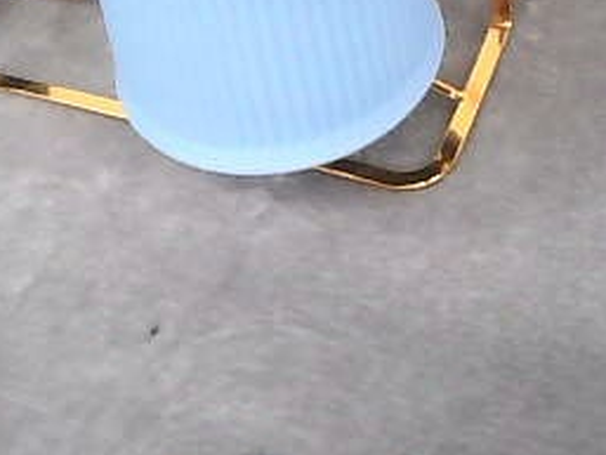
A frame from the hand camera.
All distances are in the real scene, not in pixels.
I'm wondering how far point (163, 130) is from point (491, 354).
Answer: It's about 9.5cm.
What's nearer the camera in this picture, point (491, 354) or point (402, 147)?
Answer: Point (491, 354), by the look of it.
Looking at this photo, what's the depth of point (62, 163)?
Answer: It's roughly 31.9cm from the lens.
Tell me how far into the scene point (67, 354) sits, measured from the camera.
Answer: Roughly 28.1cm from the viewpoint.
